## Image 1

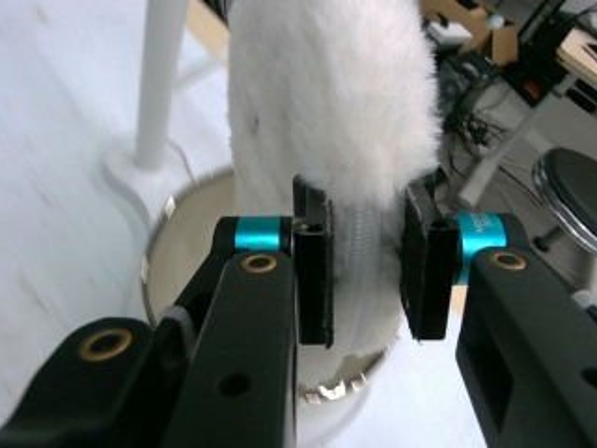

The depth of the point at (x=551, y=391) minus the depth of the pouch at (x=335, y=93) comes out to -48 millimetres.
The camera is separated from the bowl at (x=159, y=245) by 198 millimetres.
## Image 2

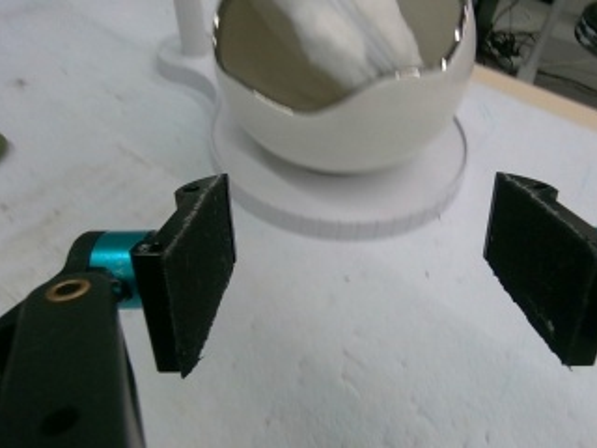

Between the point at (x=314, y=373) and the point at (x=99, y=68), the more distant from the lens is the point at (x=99, y=68).
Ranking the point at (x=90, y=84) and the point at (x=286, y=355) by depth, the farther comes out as the point at (x=90, y=84).
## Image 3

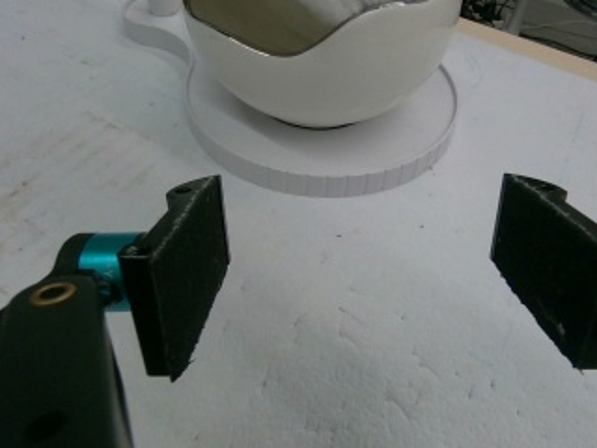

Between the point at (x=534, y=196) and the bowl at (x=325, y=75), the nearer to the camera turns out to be the point at (x=534, y=196).
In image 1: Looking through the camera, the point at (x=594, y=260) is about 1509 millimetres away.
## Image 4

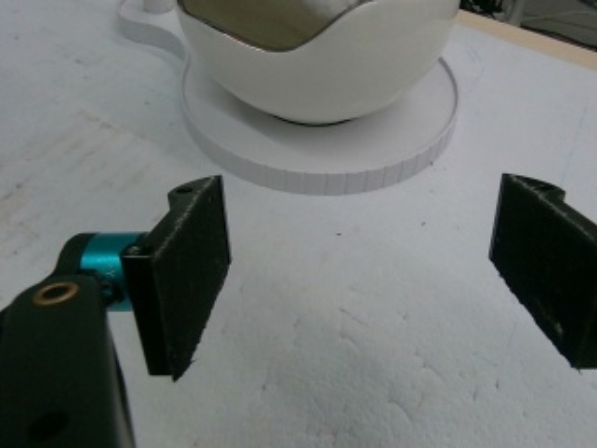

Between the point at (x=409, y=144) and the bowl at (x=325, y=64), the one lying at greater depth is the point at (x=409, y=144).
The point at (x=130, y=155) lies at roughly 222 millimetres from the camera.
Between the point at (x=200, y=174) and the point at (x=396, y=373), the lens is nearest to the point at (x=396, y=373).
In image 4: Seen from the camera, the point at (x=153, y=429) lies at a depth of 141 millimetres.
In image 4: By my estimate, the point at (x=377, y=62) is 163 millimetres from the camera.
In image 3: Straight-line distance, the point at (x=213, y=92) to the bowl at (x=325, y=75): 98 millimetres.
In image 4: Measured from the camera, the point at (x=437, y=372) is 151 millimetres away.
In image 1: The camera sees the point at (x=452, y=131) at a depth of 1780 millimetres.
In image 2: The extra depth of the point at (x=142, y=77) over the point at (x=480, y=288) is 118 millimetres.
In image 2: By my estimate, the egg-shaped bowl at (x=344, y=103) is 168 millimetres from the camera.
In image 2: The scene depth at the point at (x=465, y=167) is 243 millimetres.
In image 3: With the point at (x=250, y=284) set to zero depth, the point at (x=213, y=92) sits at 64 millimetres.
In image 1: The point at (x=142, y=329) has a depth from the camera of 62 millimetres.
